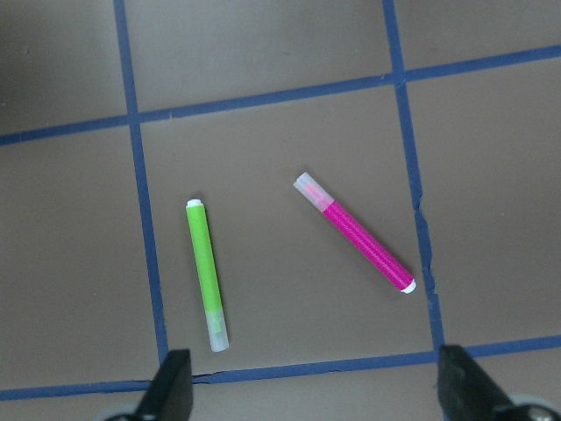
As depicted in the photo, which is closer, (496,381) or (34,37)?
(496,381)

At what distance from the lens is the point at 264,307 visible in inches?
14.14

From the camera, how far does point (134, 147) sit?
0.37m

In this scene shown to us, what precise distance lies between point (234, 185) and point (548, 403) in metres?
0.32

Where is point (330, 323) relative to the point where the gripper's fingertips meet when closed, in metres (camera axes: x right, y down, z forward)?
(0.030, 0.040, 0.193)

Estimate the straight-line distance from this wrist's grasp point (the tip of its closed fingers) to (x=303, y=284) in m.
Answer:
0.20

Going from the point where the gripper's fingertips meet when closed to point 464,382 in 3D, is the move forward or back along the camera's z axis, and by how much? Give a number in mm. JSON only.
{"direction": "back", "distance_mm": 37}

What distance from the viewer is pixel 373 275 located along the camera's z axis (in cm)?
35.0

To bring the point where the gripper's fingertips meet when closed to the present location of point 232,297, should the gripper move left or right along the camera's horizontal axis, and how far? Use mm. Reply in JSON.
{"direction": "left", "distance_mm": 56}

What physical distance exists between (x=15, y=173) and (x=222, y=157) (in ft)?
0.66

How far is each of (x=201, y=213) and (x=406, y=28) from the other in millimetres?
238

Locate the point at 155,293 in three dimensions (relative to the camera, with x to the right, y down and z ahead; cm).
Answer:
(-11.5, 7.5, 37.0)

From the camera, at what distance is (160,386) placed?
120mm

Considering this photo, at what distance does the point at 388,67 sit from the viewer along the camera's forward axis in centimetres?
35.1

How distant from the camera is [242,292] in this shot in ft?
1.19

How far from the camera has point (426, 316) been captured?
34.5 cm

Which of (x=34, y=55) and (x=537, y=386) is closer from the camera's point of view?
(x=537, y=386)

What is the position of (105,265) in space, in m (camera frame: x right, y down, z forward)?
(-0.162, 0.050, 0.375)

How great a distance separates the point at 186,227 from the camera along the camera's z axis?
36.7 cm

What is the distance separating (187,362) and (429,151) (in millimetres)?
281

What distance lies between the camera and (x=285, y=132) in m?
0.36

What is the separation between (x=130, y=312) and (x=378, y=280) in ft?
0.74

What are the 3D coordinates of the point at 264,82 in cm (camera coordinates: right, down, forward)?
(-1.6, -11.3, 36.3)

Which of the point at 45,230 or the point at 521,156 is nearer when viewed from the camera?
the point at 521,156

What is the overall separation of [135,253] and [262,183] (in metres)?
0.13
